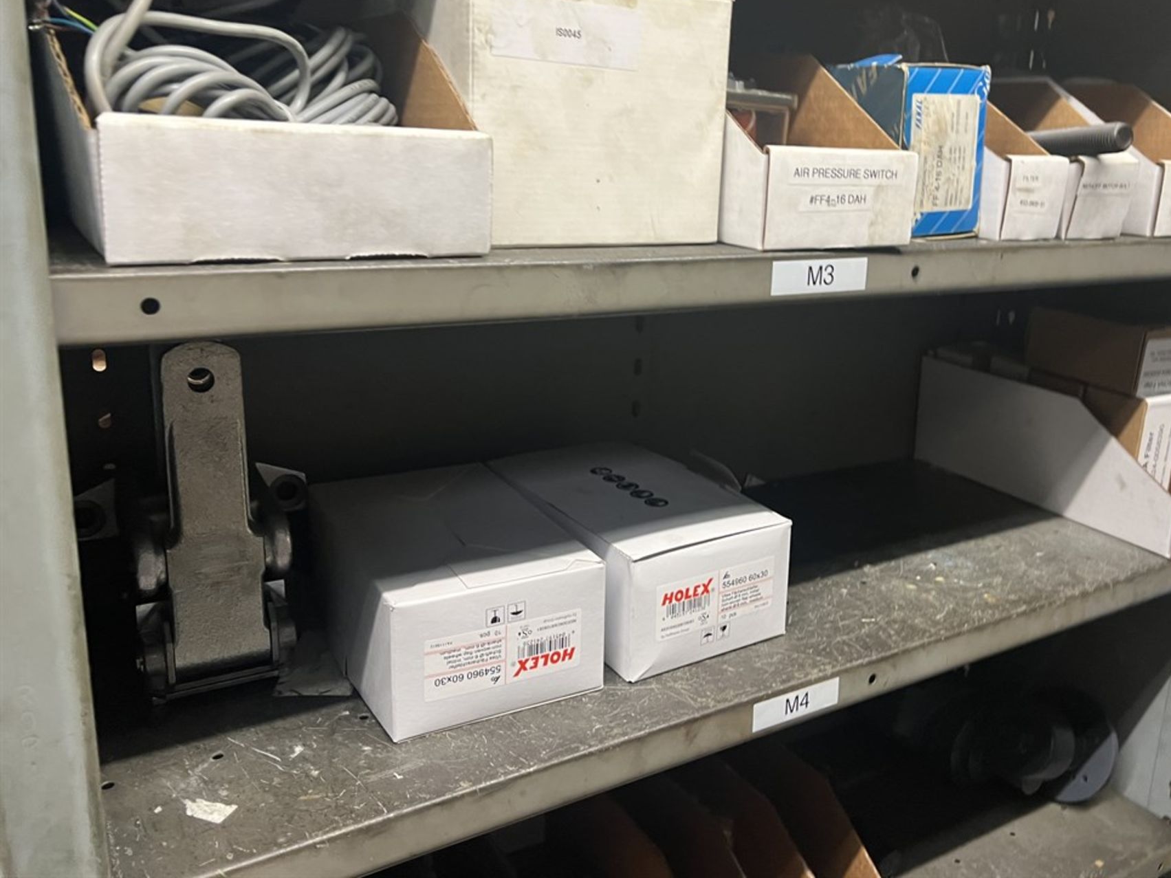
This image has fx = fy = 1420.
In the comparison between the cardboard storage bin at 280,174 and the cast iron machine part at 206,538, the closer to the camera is the cardboard storage bin.
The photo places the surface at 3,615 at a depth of 674 millimeters.
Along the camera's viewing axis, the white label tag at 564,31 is 834 millimeters out.
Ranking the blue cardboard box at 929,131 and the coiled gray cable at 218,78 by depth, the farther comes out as the blue cardboard box.
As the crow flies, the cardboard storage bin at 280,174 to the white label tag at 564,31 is 206 millimeters.
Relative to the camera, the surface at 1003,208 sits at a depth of 1004 millimeters.
